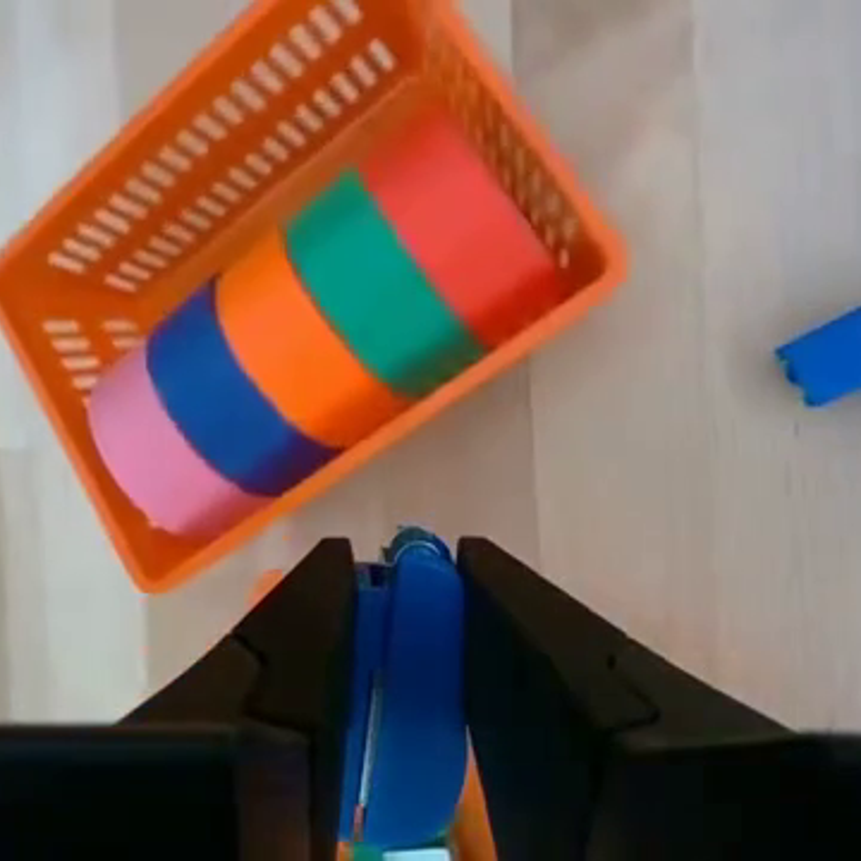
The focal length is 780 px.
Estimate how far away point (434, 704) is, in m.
0.089
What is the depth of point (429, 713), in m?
0.089
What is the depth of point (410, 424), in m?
0.185
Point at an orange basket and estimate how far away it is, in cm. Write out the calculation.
Pixel: (154, 178)
Endpoints: (47, 407), (511, 98)
Size in the image = √((511 − 47)² + (407 − 98)²) = 557 px
Actual size ≈ 15.0 cm
Depth = focal length × actual size / size in the image = 780 × 15.0 / 557 = 21.0 cm
